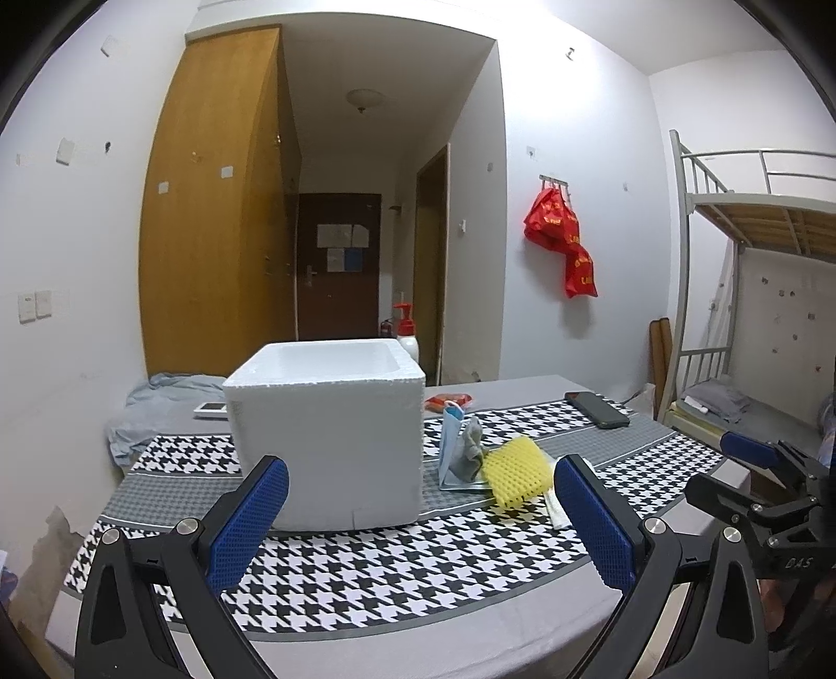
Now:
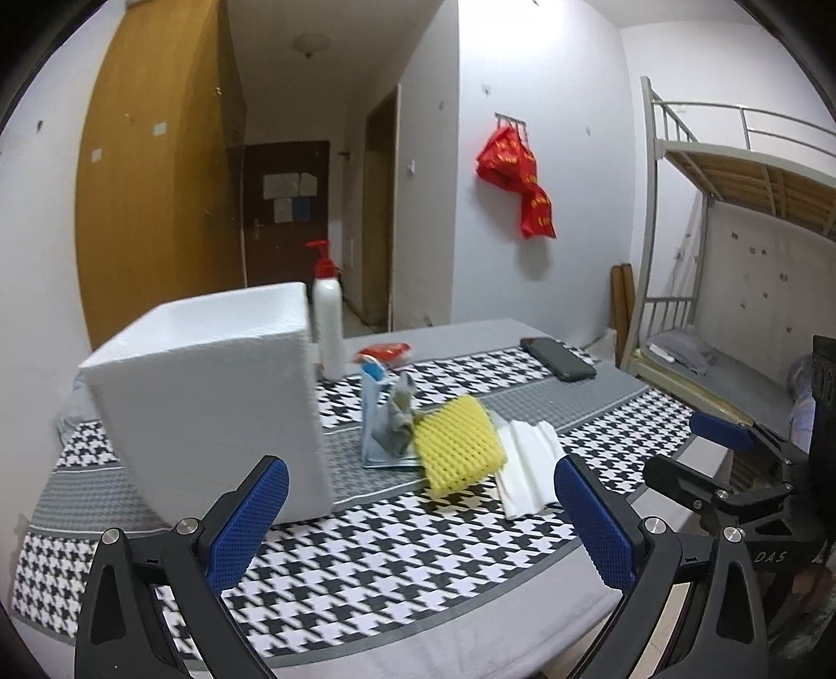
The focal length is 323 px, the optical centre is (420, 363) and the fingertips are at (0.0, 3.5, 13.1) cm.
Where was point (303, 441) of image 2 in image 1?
[410, 459]
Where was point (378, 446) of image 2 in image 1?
[451, 474]
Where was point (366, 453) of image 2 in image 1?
[443, 478]
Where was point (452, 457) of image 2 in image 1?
[514, 480]
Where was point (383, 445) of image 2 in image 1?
[456, 473]
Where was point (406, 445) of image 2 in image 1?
[476, 473]
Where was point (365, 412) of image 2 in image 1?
[444, 446]
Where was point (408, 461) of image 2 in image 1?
[477, 485]
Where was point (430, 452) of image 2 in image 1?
[496, 477]
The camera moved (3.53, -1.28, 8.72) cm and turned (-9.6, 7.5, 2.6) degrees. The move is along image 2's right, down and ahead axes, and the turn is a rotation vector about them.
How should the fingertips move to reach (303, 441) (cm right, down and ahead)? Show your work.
Same point in image 1: (410, 459)
Lens distortion: too large to triangulate
Depth ≈ 20.2 cm
Right of the camera ≈ -7.8 cm
Down from the camera ≈ 5.2 cm
From the fingertips = (right, down, depth) - fingertips = (-7.8, 5.2, 20.2) - (0.0, 3.5, 13.1) = (-7.8, 1.7, 7.1) cm
Is that point where the fingertips would close? no
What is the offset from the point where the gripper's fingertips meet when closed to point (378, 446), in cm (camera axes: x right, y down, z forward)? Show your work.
Same point in image 1: (451, 474)
Lens distortion: too large to triangulate
Depth ≈ 30.5 cm
Right of the camera ≈ -4.1 cm
Down from the camera ≈ 8.1 cm
From the fingertips = (right, down, depth) - fingertips = (-4.1, 8.1, 30.5) - (0.0, 3.5, 13.1) = (-4.1, 4.6, 17.4) cm
Is that point where the fingertips would close? no
